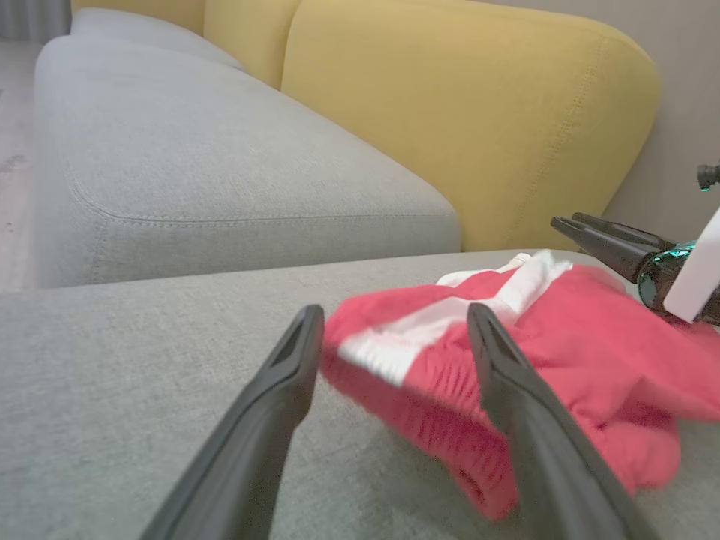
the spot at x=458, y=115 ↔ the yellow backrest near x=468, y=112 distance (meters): 0.02
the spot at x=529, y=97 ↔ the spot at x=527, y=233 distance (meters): 0.23
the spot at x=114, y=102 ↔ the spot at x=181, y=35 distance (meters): 1.44
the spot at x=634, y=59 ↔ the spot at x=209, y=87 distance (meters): 0.77
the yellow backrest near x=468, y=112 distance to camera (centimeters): 68
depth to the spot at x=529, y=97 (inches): 23
